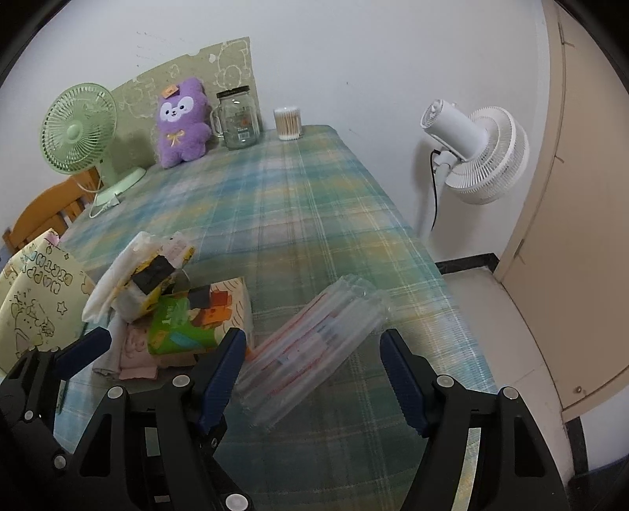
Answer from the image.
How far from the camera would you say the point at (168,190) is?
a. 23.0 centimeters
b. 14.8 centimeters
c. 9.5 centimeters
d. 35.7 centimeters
d.
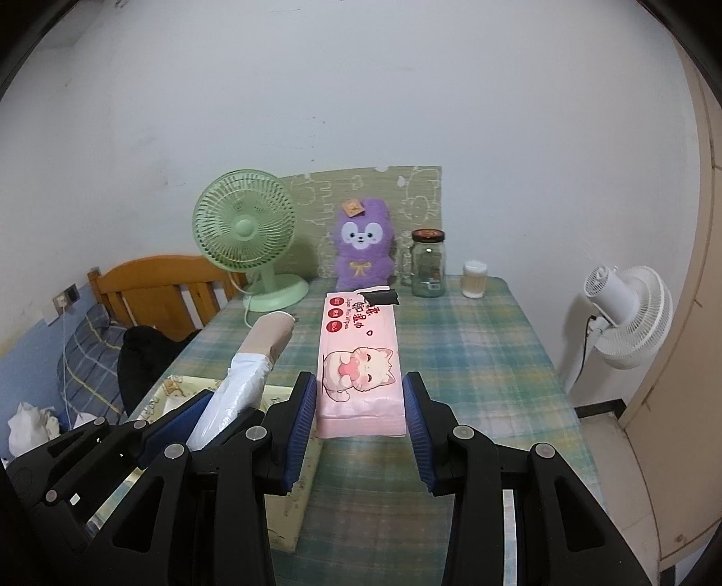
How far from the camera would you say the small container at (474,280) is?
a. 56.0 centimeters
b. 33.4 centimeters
a.
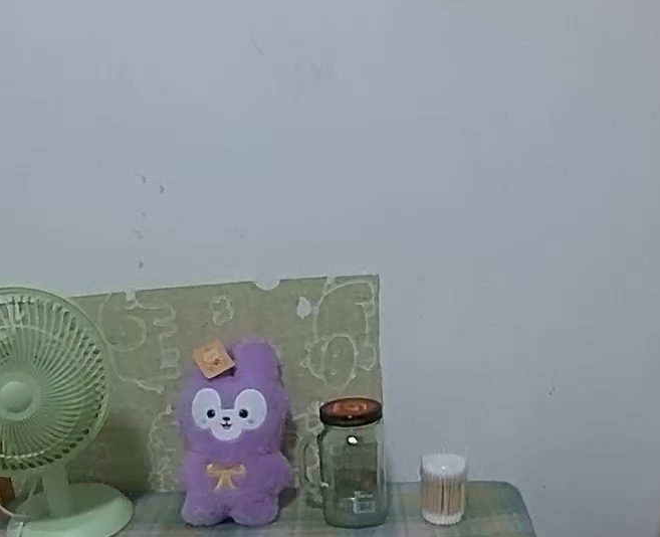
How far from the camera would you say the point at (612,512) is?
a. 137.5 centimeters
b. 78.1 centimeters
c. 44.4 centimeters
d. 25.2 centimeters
b.
